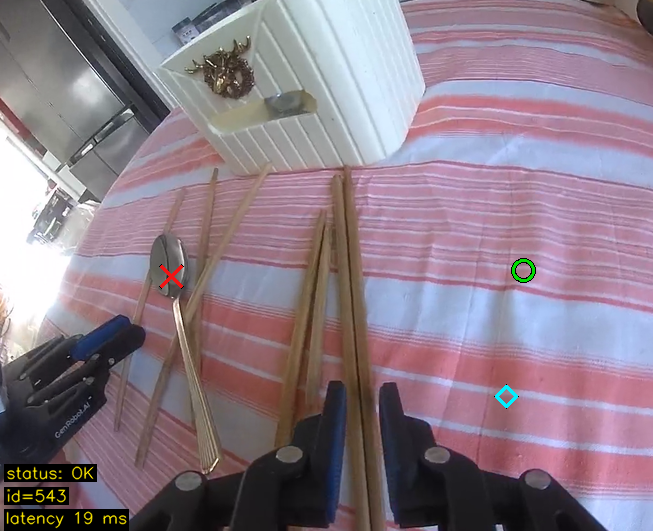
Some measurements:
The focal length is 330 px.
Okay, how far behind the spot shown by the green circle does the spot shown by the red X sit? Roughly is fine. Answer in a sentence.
The spot shown by the red X is farther from the camera than the spot shown by the green circle by 9 centimetres.
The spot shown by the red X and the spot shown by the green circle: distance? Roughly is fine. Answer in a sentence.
The estimated distance from the spot shown by the green circle to the spot shown by the red X is 22 centimetres.
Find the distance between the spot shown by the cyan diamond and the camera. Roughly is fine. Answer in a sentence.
From the look of it, the spot shown by the cyan diamond is 11 centimetres from the camera.
